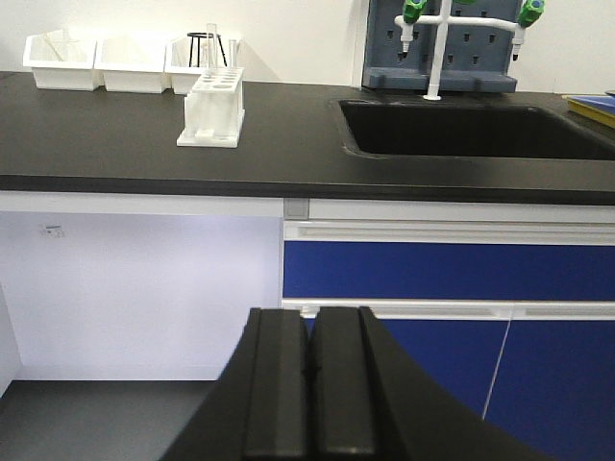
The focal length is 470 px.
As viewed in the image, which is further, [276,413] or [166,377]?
[166,377]

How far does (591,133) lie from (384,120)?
44.5 cm

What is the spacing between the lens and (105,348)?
1184 millimetres

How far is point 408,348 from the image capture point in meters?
0.83

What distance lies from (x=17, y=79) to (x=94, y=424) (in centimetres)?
87.6

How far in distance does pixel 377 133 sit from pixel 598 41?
74.7 cm

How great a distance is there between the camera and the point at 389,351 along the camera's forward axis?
0.318 feet

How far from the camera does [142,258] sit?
1083 millimetres

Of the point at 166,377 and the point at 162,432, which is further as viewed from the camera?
the point at 166,377

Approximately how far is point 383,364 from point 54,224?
3.613 feet

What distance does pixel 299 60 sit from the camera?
1.33 meters

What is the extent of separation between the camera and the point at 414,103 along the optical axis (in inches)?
46.77

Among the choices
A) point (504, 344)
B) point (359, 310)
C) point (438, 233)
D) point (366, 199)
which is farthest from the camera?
point (504, 344)

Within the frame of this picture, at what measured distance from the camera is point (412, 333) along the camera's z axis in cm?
81.6

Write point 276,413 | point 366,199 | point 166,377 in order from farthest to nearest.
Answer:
point 166,377, point 366,199, point 276,413

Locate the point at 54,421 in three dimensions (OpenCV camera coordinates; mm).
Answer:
(-583, 474, 1103)

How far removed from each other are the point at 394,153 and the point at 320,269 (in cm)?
56.5

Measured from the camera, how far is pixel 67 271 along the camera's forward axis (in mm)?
1088

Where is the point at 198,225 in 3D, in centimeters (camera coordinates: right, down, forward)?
(-24.3, 2.2, 105.9)

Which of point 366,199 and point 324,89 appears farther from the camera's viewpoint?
point 324,89

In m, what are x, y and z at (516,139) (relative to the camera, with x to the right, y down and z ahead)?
(0.528, -0.192, 1.215)

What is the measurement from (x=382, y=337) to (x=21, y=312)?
125.2cm

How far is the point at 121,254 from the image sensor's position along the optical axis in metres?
1.08
